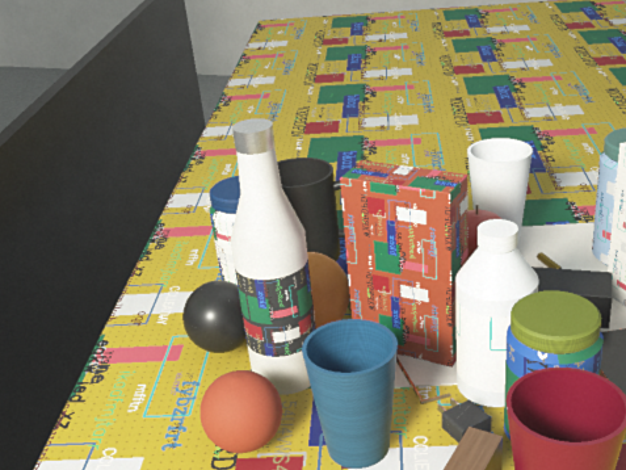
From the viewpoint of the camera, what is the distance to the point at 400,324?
71.4 cm

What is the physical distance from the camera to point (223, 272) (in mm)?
811

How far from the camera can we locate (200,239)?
971 mm

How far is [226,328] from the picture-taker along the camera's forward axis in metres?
0.73

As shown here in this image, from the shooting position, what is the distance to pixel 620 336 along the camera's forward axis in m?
0.71

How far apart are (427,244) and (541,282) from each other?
0.15 m

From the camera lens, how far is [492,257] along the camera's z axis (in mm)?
613

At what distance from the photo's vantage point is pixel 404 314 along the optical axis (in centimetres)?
70.6

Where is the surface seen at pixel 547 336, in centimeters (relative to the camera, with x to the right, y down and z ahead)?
(16.0, 6.9, 55.0)

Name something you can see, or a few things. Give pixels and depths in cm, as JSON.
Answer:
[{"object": "charger", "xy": [463, 419], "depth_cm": 62.3}, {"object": "cup", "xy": [500, 179], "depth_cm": 83.4}]

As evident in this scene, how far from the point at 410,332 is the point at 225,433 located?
0.19 meters

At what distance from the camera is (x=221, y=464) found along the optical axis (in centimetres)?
63.2

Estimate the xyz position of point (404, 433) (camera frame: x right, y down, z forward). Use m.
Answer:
(0.072, 0.157, 0.641)
